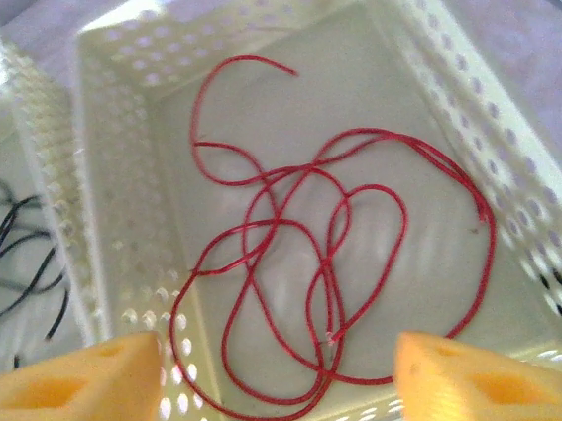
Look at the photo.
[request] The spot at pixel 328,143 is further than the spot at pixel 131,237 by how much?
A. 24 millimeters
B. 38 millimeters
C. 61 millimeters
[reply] B
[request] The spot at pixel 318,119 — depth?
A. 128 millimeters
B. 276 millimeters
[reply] B
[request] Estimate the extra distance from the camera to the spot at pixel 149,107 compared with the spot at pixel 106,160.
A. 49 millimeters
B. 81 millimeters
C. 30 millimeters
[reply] B
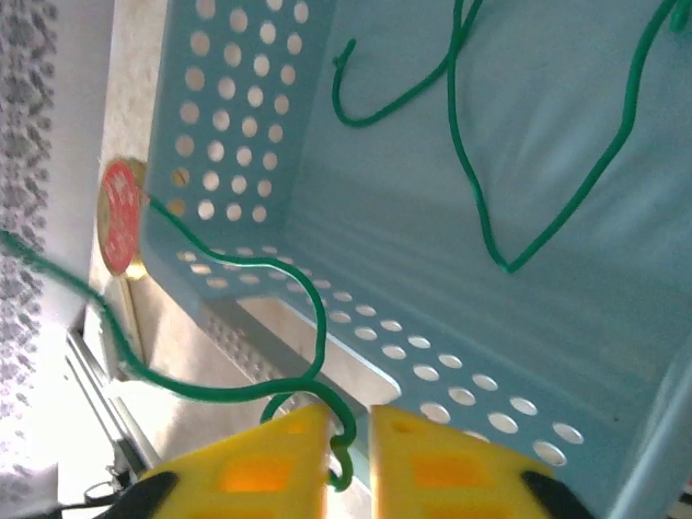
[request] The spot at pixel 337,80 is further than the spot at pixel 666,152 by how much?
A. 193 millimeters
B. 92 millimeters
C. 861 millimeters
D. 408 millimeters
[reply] B
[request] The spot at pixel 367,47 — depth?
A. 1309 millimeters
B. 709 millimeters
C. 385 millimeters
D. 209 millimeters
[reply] D
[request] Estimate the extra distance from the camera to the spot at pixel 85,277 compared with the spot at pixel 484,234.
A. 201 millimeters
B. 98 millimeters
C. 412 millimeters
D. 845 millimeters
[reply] C
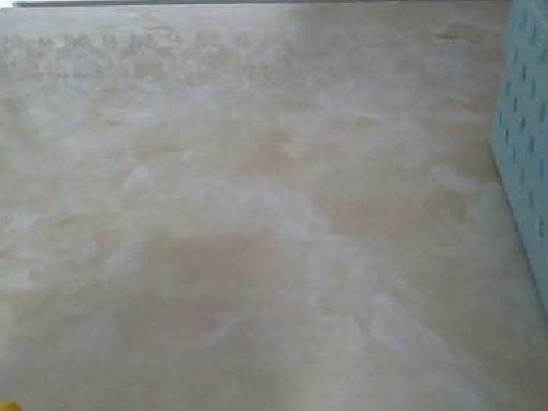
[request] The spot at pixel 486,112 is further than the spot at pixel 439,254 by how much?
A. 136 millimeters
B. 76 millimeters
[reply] B
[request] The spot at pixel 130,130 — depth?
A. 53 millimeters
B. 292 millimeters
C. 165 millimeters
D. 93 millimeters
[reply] B
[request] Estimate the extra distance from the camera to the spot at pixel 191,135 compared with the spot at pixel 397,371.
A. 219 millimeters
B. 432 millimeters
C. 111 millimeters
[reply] C
